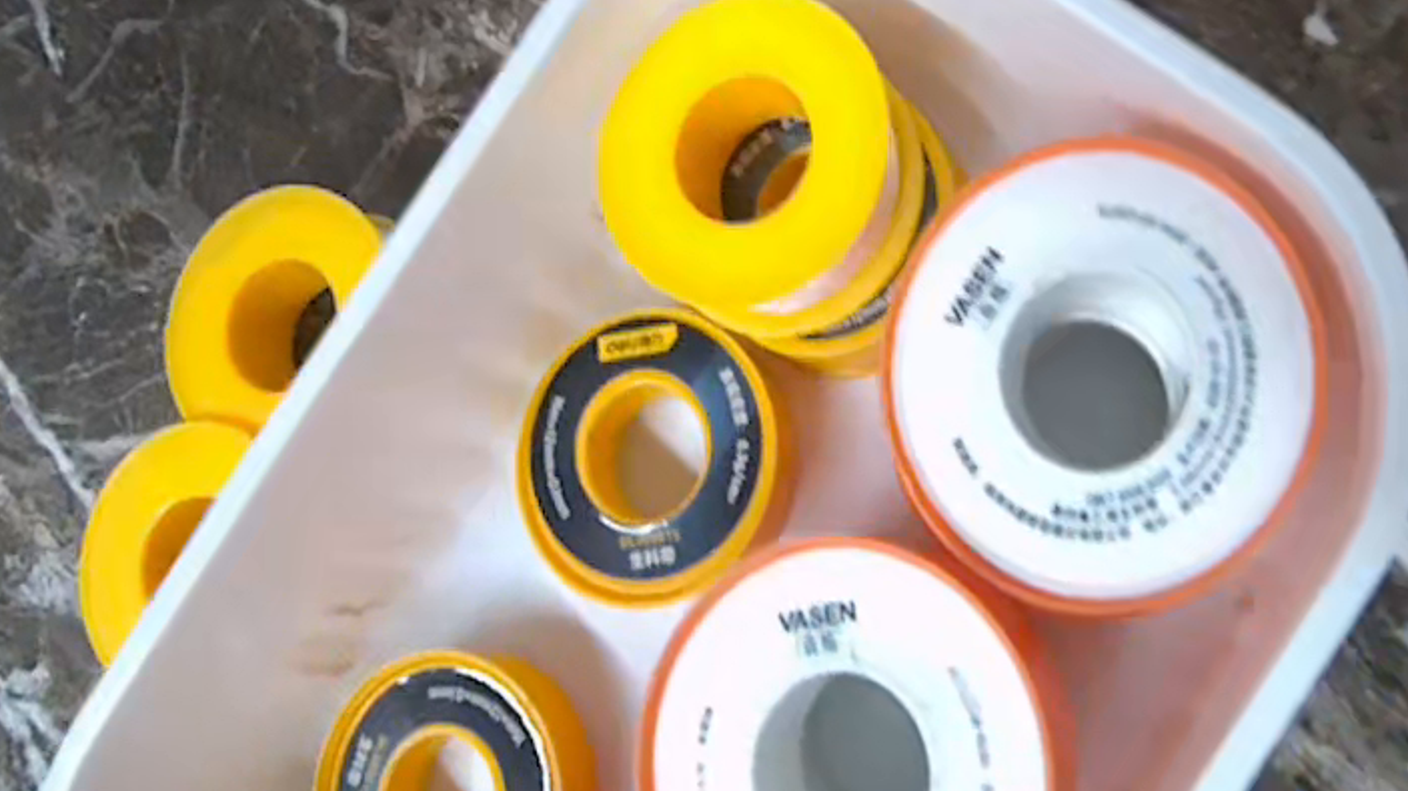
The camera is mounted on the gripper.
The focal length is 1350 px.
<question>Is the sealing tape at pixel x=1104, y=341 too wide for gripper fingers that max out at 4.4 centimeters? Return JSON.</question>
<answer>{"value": true}</answer>
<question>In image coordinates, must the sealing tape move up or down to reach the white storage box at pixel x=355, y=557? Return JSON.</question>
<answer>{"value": "down"}</answer>
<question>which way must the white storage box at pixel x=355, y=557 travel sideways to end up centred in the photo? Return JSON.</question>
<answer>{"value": "right"}</answer>
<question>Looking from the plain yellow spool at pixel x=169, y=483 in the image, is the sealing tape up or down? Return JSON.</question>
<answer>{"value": "up"}</answer>
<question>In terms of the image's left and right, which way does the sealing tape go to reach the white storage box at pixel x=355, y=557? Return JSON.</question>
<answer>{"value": "left"}</answer>
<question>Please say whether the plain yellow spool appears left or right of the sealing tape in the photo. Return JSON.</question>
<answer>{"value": "left"}</answer>
